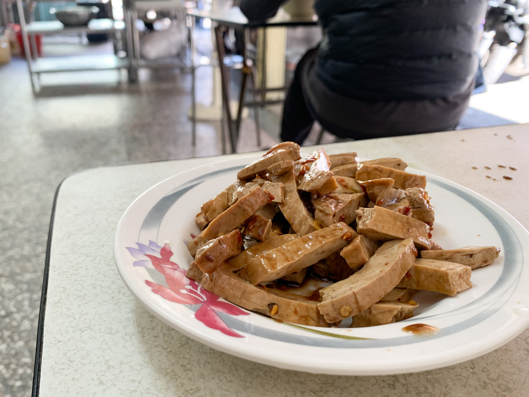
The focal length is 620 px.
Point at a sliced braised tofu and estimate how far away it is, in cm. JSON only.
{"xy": [263, 299], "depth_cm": 30.6}
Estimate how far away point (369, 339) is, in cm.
28.5
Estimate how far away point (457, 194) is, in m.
0.37
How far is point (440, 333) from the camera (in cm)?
28.6
